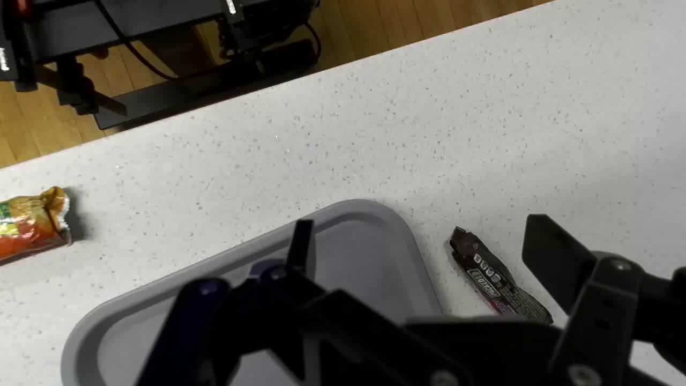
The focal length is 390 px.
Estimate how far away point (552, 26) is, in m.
0.38
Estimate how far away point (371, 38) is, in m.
1.21
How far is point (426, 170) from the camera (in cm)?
36.8
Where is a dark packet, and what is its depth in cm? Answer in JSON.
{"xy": [491, 269], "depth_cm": 35.1}
